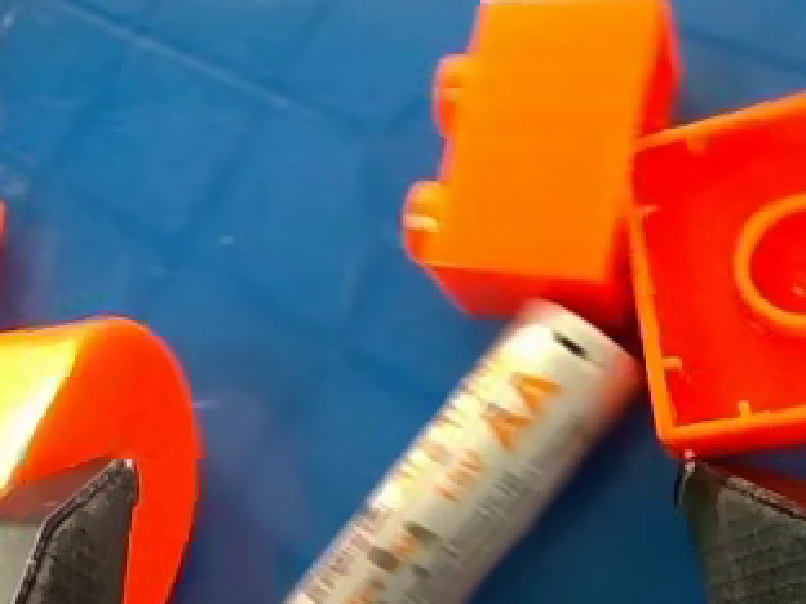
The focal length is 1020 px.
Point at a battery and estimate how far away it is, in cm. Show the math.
Position in the image: (476, 476)
Opposite edges: (393, 470), (500, 556)
Size in pixels = sqrt((500 - 393)^2 + (556 - 470)^2) = 137 px
Actual size: about 1.5 cm
Distance from the camera = focal length * actual size / size in pixels = 1020 * 1.5 / 137 = 11.2 cm
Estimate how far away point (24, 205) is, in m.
0.162
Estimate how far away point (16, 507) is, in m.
0.086
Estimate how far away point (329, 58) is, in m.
0.146
